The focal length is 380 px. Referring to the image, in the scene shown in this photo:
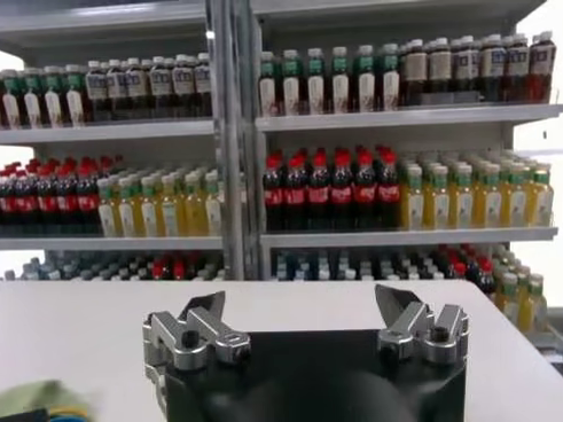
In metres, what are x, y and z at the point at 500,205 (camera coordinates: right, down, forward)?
(0.643, -0.015, 1.091)

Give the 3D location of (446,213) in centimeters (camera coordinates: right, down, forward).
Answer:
(49.3, 0.9, 111.7)

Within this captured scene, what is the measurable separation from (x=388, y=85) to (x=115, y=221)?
954 mm

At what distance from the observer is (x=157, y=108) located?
120.8 centimetres

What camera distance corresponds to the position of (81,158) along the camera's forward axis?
1.509m

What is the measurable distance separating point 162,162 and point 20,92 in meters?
0.503

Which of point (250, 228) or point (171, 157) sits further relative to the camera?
point (171, 157)

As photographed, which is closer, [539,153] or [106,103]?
[106,103]

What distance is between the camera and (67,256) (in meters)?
1.528

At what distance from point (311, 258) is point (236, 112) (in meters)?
0.592

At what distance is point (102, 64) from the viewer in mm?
1231

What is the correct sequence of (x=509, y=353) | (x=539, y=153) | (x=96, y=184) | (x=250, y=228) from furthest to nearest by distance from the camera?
(x=539, y=153) → (x=96, y=184) → (x=250, y=228) → (x=509, y=353)

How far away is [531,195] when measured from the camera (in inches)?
42.00

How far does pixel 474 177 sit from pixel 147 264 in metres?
1.151

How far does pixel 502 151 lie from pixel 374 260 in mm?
578

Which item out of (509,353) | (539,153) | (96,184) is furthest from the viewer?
(539,153)

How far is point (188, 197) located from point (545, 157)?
134.4 cm

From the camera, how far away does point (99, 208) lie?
1248 mm

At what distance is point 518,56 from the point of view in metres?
1.040

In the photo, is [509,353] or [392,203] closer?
[509,353]

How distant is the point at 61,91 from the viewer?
1.238 m

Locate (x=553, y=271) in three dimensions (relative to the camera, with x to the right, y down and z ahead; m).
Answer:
(1.154, 0.256, 1.563)

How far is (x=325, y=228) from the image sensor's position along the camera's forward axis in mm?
1181
